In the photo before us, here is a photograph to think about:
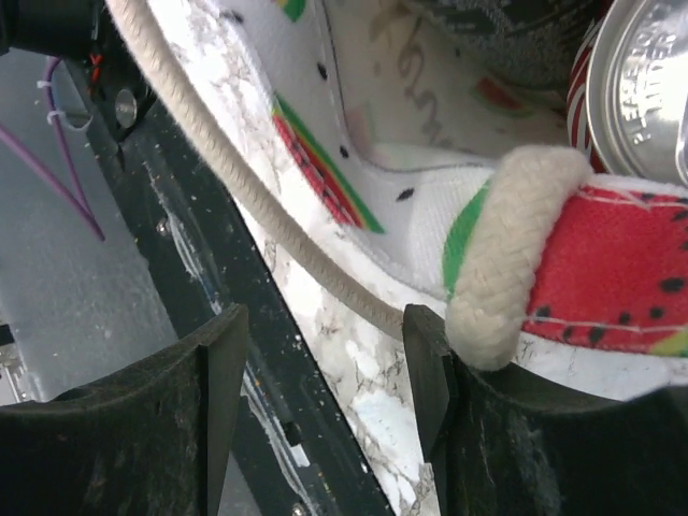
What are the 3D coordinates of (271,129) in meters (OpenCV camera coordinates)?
(-0.047, -0.082, 0.266)

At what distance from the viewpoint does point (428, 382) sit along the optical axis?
114mm

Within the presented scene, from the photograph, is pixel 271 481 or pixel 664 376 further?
pixel 271 481

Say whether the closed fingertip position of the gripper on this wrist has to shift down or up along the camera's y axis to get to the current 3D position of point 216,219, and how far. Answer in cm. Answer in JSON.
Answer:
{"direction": "up", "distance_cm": 4.8}

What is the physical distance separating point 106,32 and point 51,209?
21.9 cm

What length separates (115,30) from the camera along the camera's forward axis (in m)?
0.336

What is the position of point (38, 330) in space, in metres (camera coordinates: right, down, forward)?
(-0.397, 0.091, 0.539)

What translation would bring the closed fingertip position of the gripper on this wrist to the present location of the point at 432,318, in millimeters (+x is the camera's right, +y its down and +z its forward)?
(33, -1, -22)

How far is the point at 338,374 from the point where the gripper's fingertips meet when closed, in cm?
12.9

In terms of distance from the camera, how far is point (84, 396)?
0.073 m

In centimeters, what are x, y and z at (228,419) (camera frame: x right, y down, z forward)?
(-3.4, 4.6, 12.2)

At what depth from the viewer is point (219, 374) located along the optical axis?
0.370 ft

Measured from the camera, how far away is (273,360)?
0.982ft

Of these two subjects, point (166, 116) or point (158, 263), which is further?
point (158, 263)

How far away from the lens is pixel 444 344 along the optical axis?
0.340 ft

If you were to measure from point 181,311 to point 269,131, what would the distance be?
172 mm

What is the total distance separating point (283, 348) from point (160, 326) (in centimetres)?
14.3

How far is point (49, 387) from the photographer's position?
54.4cm

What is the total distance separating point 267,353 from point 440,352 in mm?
220

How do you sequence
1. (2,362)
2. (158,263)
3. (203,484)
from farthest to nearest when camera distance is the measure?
(2,362) → (158,263) → (203,484)

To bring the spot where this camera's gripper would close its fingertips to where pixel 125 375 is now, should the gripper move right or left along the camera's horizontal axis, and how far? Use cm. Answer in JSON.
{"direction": "left", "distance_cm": 3.9}

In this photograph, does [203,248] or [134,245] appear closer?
[203,248]

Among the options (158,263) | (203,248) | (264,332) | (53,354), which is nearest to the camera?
(264,332)

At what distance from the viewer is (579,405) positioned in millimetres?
62

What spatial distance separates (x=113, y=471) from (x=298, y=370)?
0.755 ft

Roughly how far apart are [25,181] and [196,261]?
0.319 metres

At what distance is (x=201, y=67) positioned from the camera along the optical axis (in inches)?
11.57
